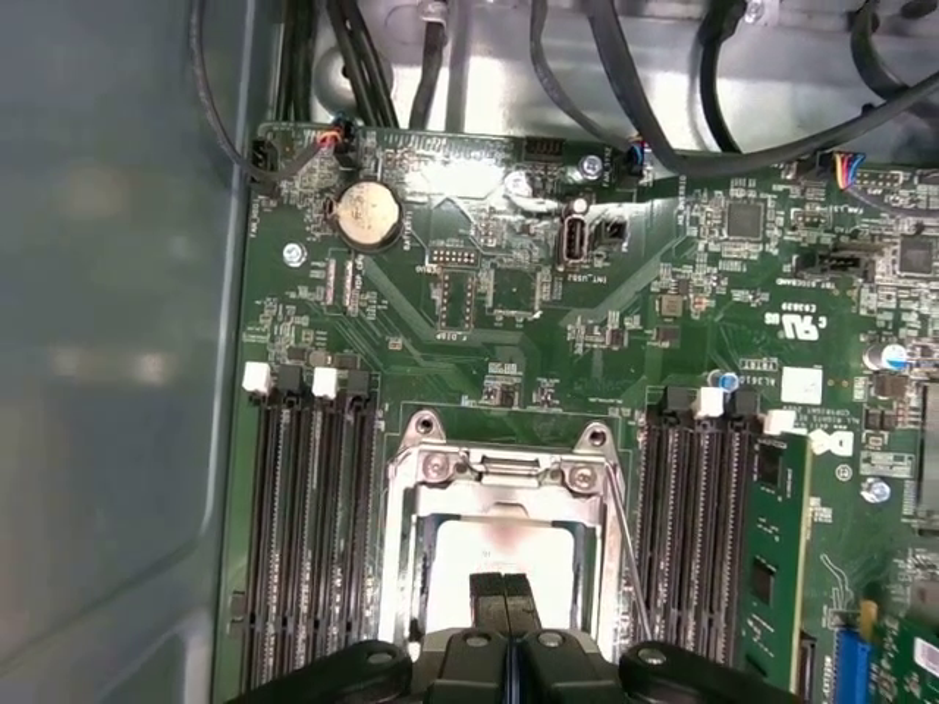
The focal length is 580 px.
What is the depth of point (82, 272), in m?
0.115
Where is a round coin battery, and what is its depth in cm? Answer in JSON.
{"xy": [366, 217], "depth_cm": 18.3}
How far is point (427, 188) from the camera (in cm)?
19.0
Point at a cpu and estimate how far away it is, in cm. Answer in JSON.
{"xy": [499, 550], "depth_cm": 18.0}
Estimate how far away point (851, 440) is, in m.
0.189
